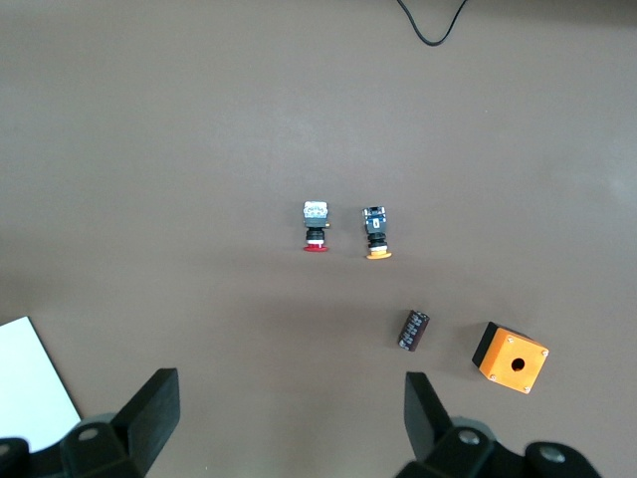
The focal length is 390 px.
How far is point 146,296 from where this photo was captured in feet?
2.08

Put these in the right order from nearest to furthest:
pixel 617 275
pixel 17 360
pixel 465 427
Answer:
pixel 465 427
pixel 17 360
pixel 617 275

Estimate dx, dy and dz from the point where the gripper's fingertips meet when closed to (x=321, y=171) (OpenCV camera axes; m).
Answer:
(0.012, -0.168, 0.446)

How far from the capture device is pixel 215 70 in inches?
23.18

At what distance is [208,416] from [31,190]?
1.552 feet

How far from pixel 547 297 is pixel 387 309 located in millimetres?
269

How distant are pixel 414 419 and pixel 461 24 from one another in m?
0.62

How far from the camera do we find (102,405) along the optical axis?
0.66m

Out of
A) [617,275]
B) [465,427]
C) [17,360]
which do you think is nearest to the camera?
[465,427]

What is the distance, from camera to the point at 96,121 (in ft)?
1.96

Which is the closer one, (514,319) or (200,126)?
(200,126)

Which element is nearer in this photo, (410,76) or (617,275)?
(410,76)

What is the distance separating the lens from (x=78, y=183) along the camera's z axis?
0.61 meters

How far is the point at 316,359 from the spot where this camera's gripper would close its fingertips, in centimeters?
50.8

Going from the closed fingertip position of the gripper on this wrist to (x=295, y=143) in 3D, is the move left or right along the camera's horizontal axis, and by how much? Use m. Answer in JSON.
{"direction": "left", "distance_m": 0.030}

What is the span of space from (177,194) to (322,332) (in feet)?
1.07

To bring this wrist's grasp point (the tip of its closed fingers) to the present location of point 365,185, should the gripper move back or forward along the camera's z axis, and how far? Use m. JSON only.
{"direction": "forward", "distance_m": 0.449}

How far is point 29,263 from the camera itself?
0.63m

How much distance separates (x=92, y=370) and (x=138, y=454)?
25.51 inches

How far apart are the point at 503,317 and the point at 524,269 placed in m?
0.09

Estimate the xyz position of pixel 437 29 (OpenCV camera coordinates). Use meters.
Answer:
(0.178, -0.322, 0.583)

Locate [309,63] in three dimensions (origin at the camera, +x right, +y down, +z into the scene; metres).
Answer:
(-0.018, -0.272, 0.588)

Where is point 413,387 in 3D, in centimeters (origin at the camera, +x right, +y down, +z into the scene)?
(3.3, 5.2, 13.5)

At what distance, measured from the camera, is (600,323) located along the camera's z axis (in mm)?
645

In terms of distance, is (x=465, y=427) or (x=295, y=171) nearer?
(x=465, y=427)

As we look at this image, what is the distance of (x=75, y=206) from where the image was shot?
2.017 feet

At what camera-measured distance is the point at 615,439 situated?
0.67m
